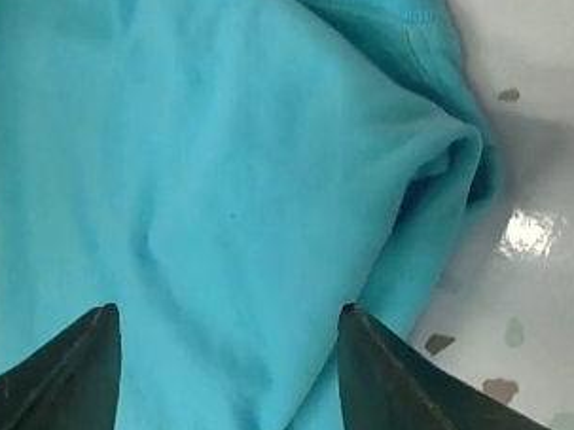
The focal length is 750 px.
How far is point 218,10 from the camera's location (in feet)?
0.651

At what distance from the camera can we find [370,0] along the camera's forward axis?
0.191 m

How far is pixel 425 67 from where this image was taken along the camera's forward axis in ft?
0.609

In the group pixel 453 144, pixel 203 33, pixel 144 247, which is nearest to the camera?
pixel 453 144

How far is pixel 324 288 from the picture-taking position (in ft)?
0.614

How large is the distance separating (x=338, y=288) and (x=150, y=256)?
73 millimetres

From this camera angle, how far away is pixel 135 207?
9.25 inches

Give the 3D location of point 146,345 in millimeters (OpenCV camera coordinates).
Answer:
(-45, 42, 236)

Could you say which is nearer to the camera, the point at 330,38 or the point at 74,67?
the point at 330,38

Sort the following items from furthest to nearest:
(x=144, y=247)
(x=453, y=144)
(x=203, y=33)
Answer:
(x=144, y=247)
(x=203, y=33)
(x=453, y=144)

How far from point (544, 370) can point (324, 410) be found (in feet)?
0.201

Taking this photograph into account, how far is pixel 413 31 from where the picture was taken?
18.5cm

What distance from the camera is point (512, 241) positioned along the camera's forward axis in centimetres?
19.2

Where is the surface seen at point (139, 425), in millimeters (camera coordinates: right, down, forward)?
(-49, 69, 242)

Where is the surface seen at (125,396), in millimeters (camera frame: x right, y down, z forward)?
(-54, 61, 244)

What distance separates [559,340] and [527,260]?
0.85 inches

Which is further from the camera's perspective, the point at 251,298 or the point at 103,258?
the point at 103,258

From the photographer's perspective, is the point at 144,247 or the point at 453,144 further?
the point at 144,247

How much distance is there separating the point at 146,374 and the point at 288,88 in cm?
10.8

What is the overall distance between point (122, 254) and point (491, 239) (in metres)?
0.114

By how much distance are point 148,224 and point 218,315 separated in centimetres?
3.7

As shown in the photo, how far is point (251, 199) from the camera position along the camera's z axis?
0.662 feet

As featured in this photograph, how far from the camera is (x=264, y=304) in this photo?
0.682 feet
